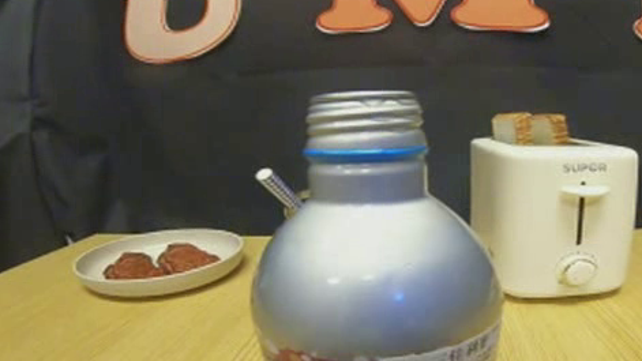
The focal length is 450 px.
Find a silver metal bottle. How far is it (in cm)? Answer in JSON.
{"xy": [375, 288], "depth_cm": 9.6}
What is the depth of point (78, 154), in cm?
95.6
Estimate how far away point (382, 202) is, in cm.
10.5
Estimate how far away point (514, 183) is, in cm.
36.9
